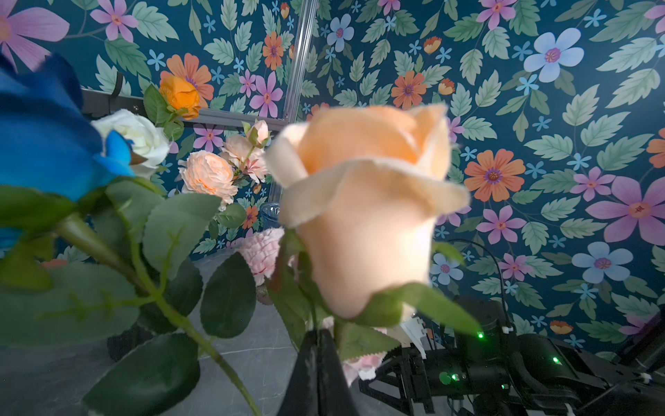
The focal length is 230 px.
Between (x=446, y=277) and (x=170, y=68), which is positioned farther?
(x=446, y=277)

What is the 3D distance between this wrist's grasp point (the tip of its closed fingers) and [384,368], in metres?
0.318

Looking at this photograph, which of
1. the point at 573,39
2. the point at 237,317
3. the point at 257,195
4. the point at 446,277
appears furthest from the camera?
the point at 257,195

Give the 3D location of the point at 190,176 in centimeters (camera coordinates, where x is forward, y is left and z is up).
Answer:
(28.2, 15.6, 3.9)

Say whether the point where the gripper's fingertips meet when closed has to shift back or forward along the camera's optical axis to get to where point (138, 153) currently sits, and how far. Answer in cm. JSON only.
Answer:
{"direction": "forward", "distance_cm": 8.1}

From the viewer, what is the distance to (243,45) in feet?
1.923

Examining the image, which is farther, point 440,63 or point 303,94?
point 303,94

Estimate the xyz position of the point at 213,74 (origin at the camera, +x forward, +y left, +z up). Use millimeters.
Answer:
(553, 251, 305)

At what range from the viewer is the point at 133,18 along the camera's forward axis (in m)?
0.402

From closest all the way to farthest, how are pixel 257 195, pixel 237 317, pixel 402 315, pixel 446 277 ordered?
1. pixel 402 315
2. pixel 237 317
3. pixel 446 277
4. pixel 257 195

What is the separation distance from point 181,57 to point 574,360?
2.650 feet

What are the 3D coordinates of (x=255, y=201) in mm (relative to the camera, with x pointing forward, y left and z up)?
(851, 235, 32)

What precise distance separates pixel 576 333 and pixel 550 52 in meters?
0.590

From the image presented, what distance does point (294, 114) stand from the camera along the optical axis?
0.806 meters

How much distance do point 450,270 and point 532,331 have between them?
0.735 ft

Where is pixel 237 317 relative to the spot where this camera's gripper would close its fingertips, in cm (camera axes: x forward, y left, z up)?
(3.7, 4.5, -0.5)

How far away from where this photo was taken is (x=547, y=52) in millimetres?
477

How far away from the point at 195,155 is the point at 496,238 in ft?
2.262

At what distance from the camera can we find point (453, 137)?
591 millimetres

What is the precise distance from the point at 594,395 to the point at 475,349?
4.80 inches

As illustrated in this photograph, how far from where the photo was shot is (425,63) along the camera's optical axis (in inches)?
23.17

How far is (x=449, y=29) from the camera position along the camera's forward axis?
0.551m

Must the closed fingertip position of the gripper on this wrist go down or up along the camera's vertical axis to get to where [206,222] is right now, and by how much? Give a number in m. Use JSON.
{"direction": "up", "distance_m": 0.046}

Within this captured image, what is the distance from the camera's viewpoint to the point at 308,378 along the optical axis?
67mm

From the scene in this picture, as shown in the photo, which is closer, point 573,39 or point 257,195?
point 573,39

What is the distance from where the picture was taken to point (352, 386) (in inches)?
17.15

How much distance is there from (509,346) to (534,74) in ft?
1.711
